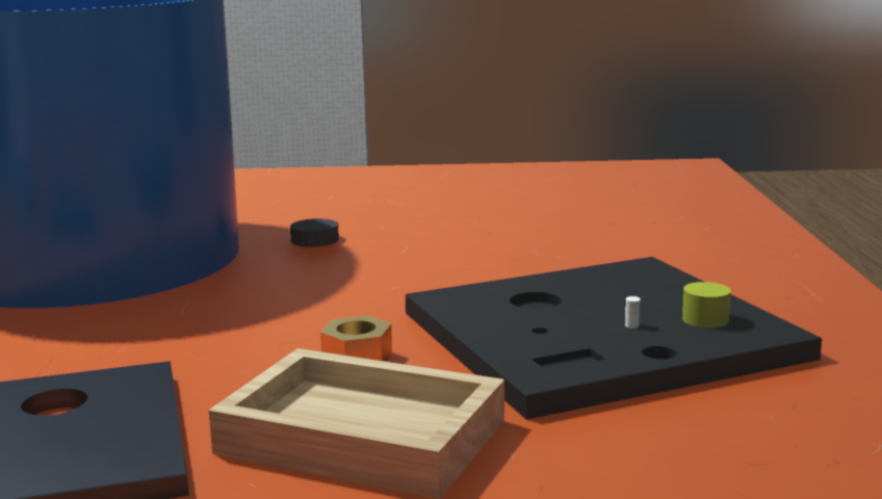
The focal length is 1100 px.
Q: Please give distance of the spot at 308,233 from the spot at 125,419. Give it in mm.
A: 296
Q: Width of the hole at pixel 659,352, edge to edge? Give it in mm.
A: 17
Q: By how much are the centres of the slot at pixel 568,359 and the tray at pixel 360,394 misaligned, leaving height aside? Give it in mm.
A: 111
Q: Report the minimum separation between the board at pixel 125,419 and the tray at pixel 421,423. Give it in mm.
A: 12
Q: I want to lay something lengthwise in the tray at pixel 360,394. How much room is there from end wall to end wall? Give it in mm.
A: 90
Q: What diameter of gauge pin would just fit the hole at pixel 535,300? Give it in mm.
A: 29
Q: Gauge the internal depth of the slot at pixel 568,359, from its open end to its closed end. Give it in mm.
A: 4
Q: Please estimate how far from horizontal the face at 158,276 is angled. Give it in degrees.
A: 89
